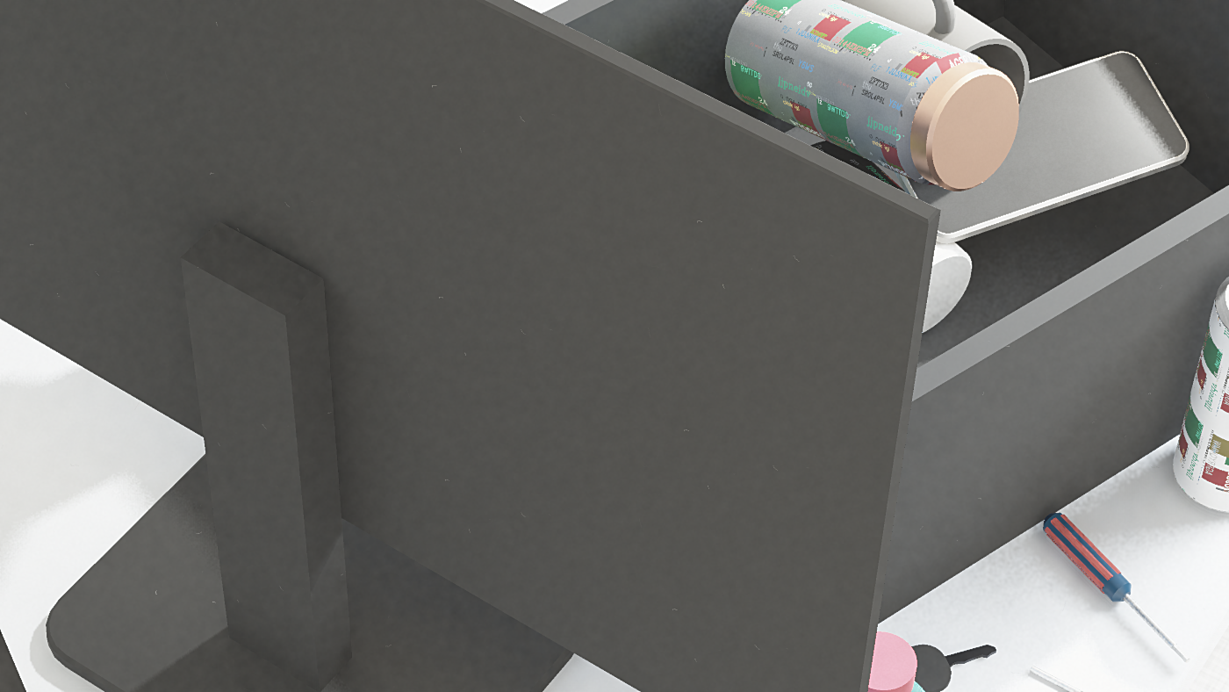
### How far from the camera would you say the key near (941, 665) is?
4.8 feet

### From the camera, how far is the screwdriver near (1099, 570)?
4.9 feet

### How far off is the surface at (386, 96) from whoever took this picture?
3.7 feet

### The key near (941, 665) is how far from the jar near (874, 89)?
0.9 feet

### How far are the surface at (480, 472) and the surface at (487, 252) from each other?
0.5 feet

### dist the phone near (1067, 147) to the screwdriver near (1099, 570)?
0.8 feet

